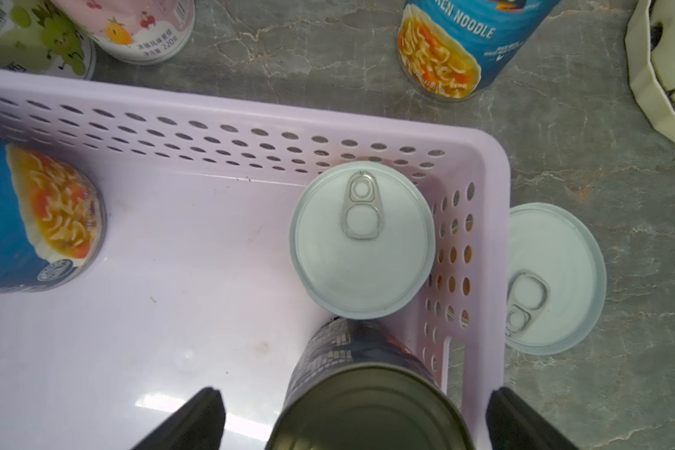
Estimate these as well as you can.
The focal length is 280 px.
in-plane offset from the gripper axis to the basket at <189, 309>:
11.2 cm to the left / 3.4 cm down
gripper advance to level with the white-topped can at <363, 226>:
6.9 cm
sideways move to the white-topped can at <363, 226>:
0.5 cm to the right
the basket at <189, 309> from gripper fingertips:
14.9 cm
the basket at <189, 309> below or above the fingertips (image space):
above
